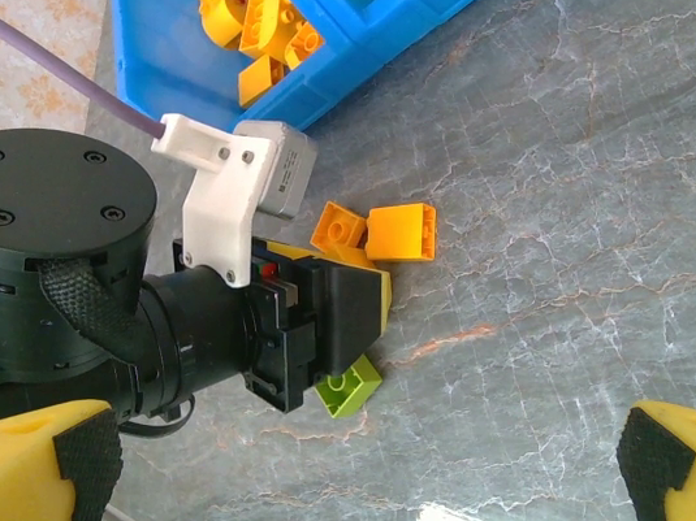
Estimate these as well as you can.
- Estimate the straight-line distance from the gripper tips to the lime green lego @ x=345, y=393.
1: 0.15 m
2: 0.22 m
- 2: 0.22 m
